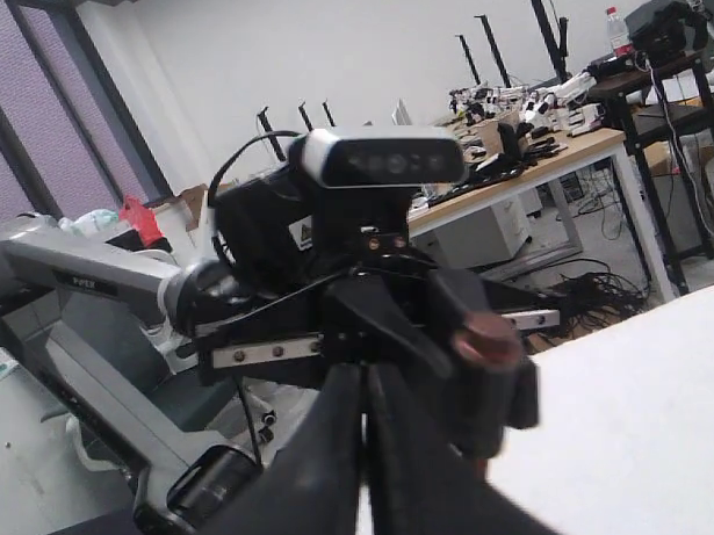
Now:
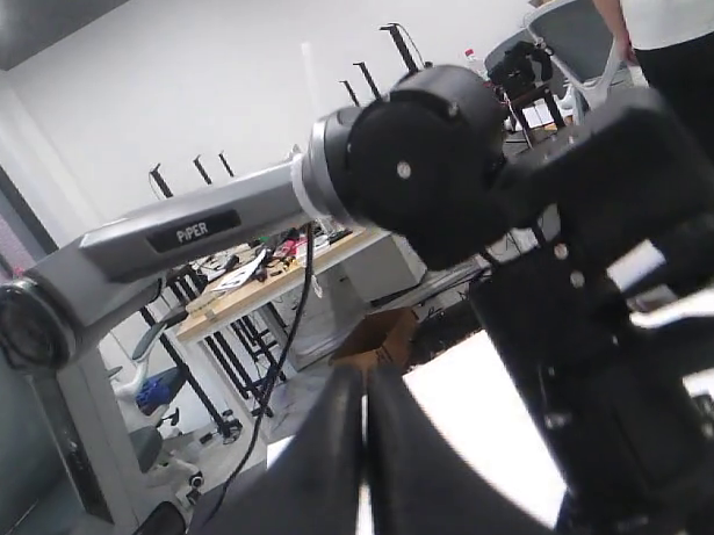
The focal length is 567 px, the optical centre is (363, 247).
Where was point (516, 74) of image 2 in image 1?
[663, 39]
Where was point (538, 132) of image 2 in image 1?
[677, 108]
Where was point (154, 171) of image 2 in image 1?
[262, 114]
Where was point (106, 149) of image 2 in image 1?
[216, 87]
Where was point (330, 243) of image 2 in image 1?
[429, 206]
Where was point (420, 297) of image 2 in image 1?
[512, 273]
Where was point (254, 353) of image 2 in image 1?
hidden
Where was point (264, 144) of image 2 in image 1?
[368, 96]
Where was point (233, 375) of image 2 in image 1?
hidden
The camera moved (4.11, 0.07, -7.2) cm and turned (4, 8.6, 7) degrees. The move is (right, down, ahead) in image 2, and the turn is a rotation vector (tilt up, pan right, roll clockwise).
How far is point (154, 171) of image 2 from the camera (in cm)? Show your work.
In image 1: (262, 114)
Lens distortion: small
Without the rotation = (262, 114) rotated by (-4, -8.6, -7) degrees = (159, 169)
Shift in x = 159 - 154 = 5 px, too small to triangulate
Estimated depth ≈ 274.9 cm
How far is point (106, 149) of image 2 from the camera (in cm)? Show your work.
In image 1: (216, 87)
Lens distortion: small
Without the rotation = (216, 87) rotated by (-4, -8.6, -7) degrees = (107, 146)
Shift in y = 146 - 149 = -3 px, too small to triangulate
Estimated depth ≈ 458.6 cm
